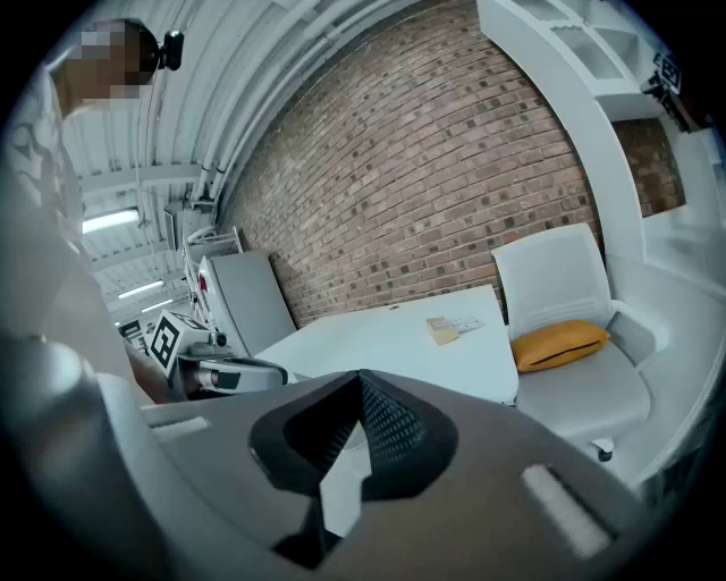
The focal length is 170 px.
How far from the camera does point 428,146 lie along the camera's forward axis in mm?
627

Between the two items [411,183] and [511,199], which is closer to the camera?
[511,199]

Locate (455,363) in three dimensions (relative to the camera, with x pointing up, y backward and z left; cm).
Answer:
(-16.5, -32.6, -20.4)

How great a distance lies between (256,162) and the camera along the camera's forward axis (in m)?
1.288

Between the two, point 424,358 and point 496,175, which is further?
point 496,175

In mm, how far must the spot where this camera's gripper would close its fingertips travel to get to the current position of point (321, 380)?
21

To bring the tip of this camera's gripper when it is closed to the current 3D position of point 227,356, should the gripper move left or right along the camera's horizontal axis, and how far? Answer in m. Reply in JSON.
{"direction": "left", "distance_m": 0.182}

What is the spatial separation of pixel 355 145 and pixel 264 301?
4.370 feet

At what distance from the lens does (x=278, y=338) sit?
1370 mm

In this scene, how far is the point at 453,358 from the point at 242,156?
244.0cm

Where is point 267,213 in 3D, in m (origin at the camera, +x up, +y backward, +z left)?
(0.681, -1.388, 0.867)

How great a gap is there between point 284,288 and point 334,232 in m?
0.852

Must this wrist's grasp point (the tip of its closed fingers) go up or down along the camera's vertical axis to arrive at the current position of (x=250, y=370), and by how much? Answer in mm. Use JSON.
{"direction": "down", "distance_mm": 36}

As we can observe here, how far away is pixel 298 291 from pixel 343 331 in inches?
31.08

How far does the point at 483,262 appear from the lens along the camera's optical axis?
0.668m

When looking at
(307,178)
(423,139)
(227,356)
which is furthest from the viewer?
(307,178)

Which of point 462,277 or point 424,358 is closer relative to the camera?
point 424,358

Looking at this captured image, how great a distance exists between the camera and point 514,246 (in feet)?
1.799

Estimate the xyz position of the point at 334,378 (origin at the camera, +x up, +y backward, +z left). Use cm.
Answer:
(-5.8, -10.1, 1.7)

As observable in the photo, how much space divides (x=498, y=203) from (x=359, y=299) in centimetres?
91.5

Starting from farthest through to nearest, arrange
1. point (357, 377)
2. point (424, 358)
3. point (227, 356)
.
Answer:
point (424, 358) > point (227, 356) > point (357, 377)

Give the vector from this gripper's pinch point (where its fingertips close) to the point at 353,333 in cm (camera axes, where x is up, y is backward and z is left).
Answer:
(-15.4, -66.0, 3.0)

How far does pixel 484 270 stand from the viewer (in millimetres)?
675

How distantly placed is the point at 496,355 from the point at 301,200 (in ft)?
4.423

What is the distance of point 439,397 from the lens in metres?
0.067

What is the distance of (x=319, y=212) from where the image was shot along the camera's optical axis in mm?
1071

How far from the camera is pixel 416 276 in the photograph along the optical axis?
0.862m
